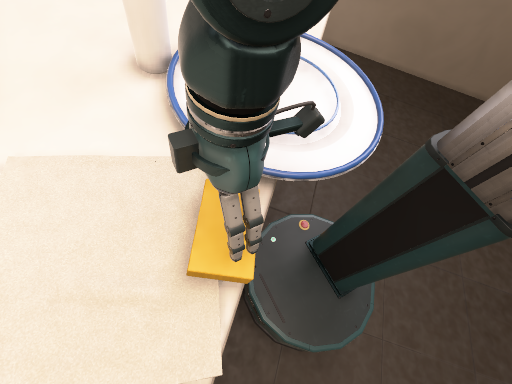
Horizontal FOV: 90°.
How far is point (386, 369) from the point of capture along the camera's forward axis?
1114 millimetres

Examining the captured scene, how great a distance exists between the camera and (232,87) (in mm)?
122

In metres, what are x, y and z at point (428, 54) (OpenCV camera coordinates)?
(1.458, -1.162, 2.171)

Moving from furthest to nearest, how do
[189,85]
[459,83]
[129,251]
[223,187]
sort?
1. [459,83]
2. [129,251]
3. [223,187]
4. [189,85]

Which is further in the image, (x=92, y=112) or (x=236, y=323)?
(x=236, y=323)

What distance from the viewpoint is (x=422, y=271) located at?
1.378 meters

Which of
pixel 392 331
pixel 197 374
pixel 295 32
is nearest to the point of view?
pixel 295 32

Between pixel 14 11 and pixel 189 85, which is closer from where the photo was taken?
pixel 189 85

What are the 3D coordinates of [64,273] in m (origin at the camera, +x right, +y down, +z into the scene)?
(-0.225, 0.096, 0.301)

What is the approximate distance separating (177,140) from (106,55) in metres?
0.461

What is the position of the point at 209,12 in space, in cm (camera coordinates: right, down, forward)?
(-1.7, -6.4, 9.2)

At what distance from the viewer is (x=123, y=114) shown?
43.6 centimetres

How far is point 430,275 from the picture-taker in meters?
1.375

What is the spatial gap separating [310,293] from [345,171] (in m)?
0.681

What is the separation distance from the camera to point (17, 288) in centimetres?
28.7

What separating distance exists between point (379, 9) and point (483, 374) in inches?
95.37

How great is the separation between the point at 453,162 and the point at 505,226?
0.134 metres

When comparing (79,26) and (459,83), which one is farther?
(459,83)

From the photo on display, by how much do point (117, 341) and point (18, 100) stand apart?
1.337 ft

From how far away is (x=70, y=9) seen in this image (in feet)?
1.791

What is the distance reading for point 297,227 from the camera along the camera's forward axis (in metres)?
1.099

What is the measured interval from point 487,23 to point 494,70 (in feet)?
1.384

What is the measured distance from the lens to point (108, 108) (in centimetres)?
43.7
